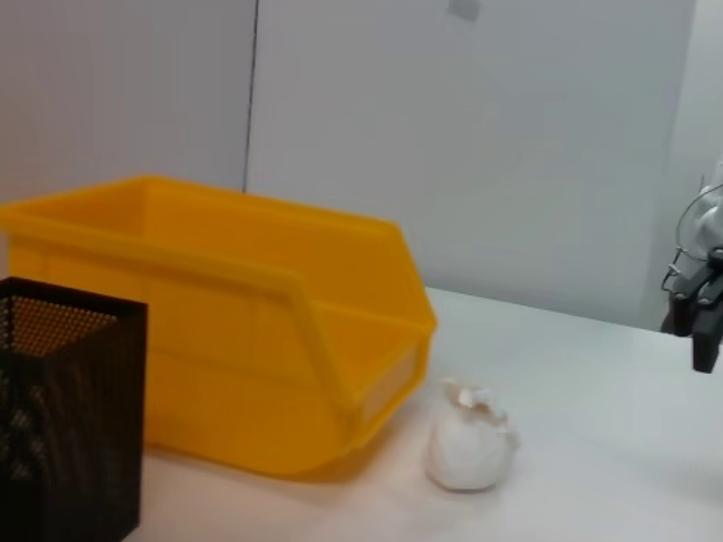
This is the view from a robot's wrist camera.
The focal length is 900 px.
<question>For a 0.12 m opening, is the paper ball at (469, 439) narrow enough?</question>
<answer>yep</answer>
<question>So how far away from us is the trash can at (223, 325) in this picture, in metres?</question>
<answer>Its depth is about 0.452 m.</answer>
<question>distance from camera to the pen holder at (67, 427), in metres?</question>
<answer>It's about 0.356 m away.</answer>
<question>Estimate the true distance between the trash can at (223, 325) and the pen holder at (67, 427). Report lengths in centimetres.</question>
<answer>approx 10.6 cm</answer>
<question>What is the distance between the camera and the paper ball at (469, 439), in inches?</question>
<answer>It's 19.6 in away.</answer>
